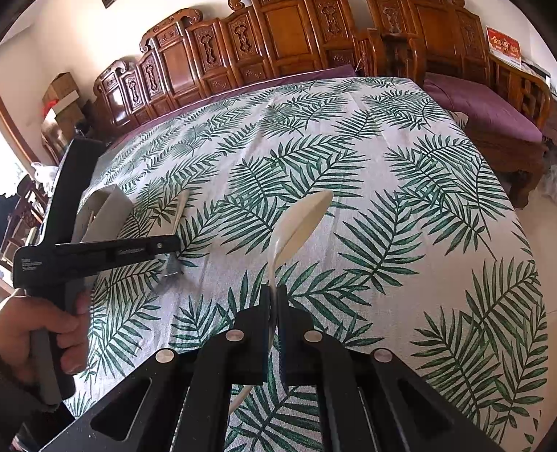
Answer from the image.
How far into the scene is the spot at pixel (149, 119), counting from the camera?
130.8 centimeters
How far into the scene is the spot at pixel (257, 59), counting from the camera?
95.5 centimeters
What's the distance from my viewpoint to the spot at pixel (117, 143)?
129.8 centimeters
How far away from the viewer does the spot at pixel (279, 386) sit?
12.6 centimeters
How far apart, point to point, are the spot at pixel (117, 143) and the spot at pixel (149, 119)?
32.4 centimeters
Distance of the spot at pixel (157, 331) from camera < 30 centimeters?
yes
